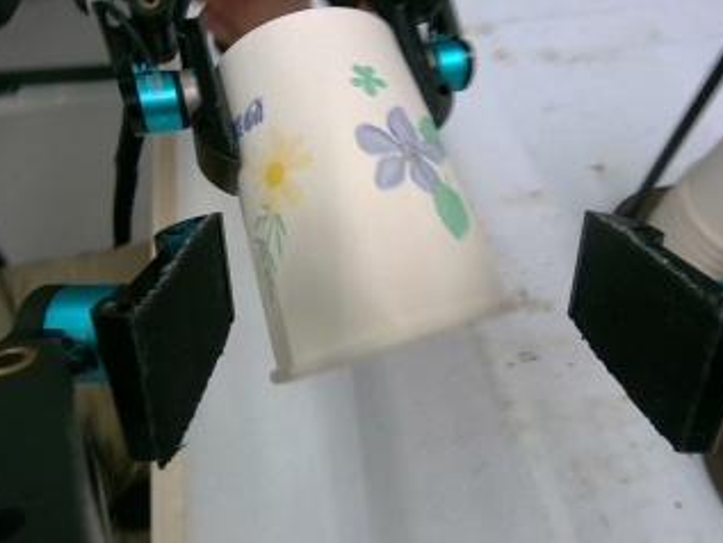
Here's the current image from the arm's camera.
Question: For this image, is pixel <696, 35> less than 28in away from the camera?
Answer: yes

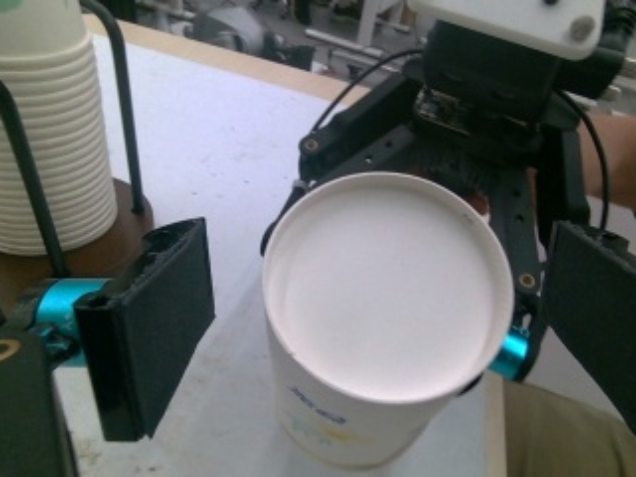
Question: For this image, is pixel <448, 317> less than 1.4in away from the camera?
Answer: no

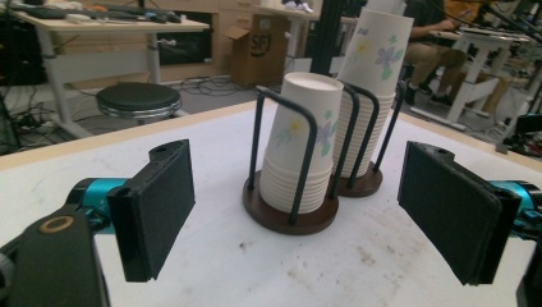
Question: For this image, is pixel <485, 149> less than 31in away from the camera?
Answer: yes

